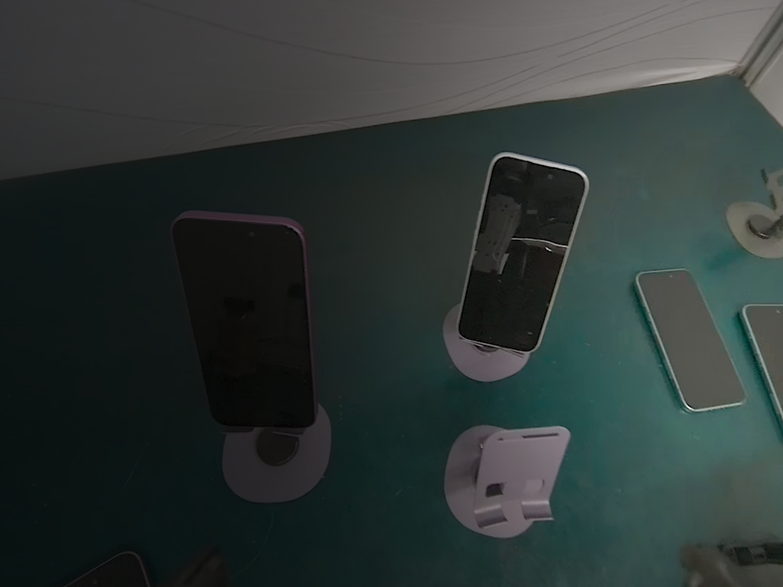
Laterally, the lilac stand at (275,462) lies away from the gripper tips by 5.5 inches left.
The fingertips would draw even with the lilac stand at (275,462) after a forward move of 8.5 inches.
